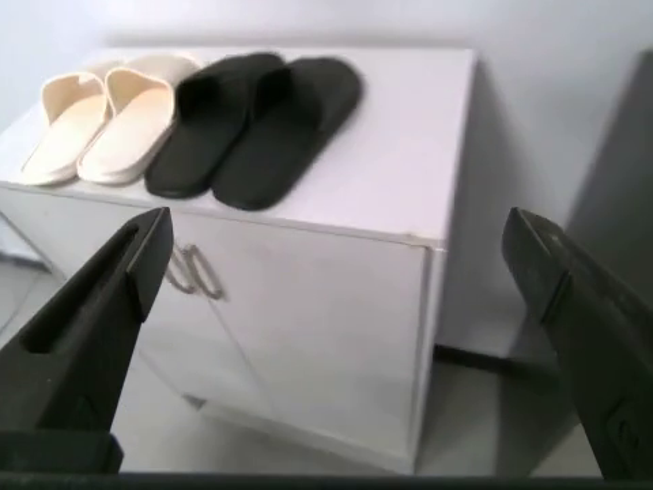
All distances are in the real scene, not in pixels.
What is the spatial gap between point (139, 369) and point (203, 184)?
896 mm

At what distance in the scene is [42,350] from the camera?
7.7cm

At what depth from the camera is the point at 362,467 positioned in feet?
3.346

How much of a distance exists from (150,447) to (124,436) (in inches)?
2.82

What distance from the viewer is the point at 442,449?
41.85 inches

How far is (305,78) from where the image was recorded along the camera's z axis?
507 millimetres

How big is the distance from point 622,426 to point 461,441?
1.109m

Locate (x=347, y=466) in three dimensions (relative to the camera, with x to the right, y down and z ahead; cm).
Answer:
(4.9, 51.4, 103.1)

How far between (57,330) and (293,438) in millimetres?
1100

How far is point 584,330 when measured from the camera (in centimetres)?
9.4

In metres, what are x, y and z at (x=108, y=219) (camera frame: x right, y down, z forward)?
(-0.277, -0.032, 0.554)

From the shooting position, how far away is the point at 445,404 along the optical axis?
3.632 ft

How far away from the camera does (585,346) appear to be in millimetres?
93

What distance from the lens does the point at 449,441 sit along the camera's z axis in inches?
42.07

